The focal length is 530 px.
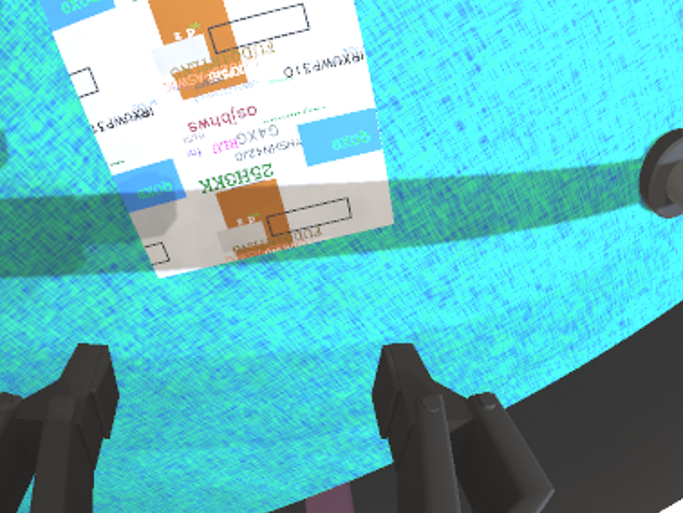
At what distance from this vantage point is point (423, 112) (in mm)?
396

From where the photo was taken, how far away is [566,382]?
2.078 metres

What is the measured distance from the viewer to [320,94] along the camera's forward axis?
1.228 feet

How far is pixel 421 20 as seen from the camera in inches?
13.94

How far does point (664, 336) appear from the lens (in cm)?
204.4

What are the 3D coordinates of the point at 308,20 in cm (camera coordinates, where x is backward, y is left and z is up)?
(-34.2, 1.8, 16.3)

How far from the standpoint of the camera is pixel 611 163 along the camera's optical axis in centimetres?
44.9

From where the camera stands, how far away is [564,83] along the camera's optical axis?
1.306 ft

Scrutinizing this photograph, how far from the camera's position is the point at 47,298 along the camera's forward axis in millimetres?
436

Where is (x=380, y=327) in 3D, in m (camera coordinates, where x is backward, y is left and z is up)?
(-0.515, -0.039, -0.069)

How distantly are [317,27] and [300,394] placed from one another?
37.4 cm

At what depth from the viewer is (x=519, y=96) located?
399mm

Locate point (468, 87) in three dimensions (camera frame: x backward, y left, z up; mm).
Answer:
(-389, -102, 129)
